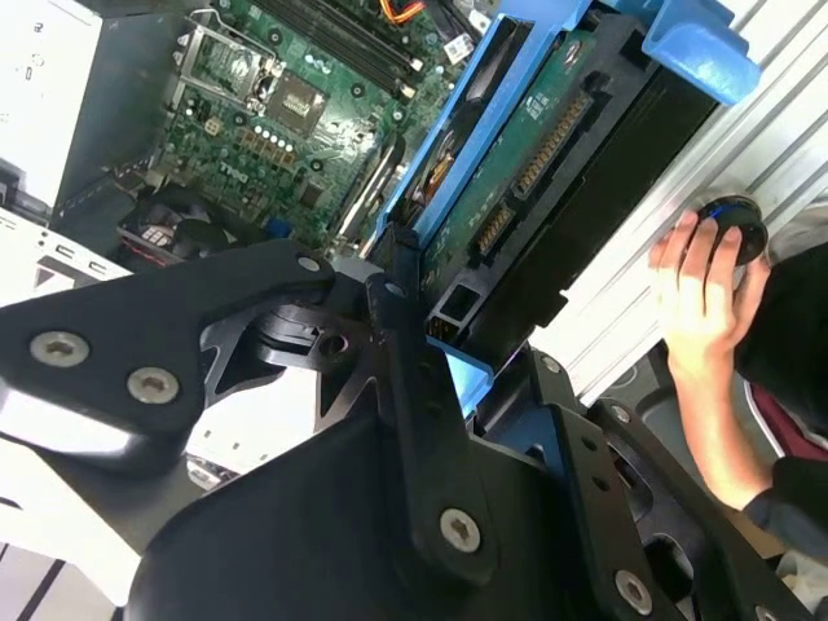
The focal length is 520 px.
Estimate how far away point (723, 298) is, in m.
0.45
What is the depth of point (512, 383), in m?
0.12
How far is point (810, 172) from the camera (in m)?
0.47
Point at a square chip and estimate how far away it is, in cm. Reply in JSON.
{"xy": [298, 102], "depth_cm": 42.7}
